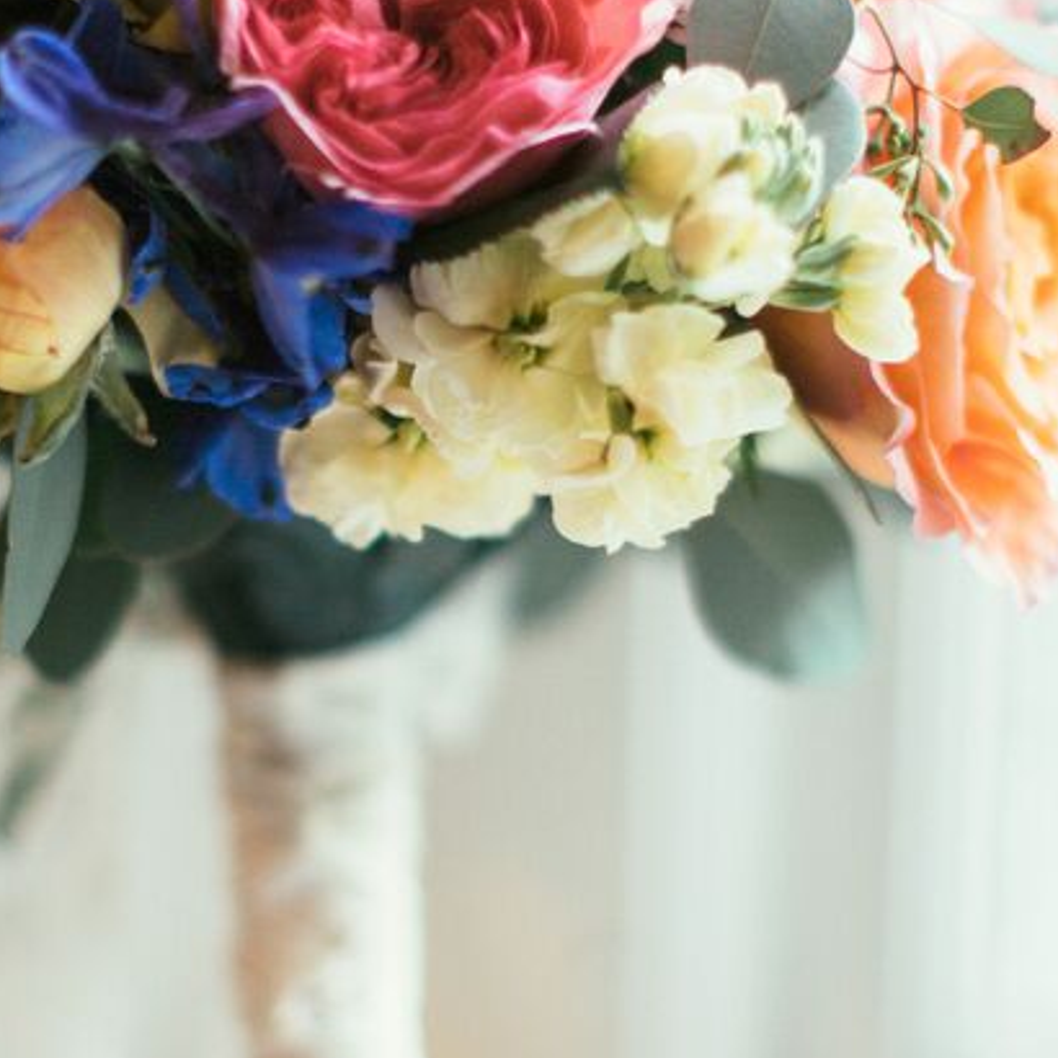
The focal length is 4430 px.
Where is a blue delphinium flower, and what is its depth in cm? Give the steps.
Pixel: (192, 225)
Opposite edges: (45, 29), (316, 406)
Size in pixels = √((316 - 45)² + (406 - 29)²) = 464 px
True size ≈ 7.8 cm
Distance = focal length · true size / size in pixels = 4430 · 7.8 / 464 = 74.5 cm
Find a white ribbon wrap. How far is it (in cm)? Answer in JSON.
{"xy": [341, 1033], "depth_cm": 89.9}
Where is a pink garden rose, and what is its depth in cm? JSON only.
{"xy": [429, 1], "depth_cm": 73.7}
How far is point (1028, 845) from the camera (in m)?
1.004
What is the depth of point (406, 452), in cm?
77.4
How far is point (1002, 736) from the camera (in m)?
1.001
